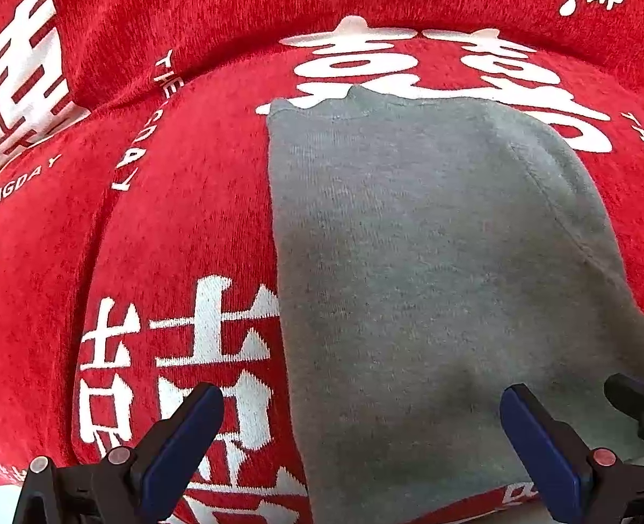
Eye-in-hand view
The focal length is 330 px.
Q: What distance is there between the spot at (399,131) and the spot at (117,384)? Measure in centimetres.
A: About 26.7 cm.
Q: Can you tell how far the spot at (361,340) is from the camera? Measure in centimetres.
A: About 13.6 cm.
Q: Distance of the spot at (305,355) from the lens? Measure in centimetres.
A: About 13.7 cm.
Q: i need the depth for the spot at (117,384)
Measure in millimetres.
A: About 196 mm.
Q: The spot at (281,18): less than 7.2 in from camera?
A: No.
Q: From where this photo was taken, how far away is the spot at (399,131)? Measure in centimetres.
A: About 20.8 cm.
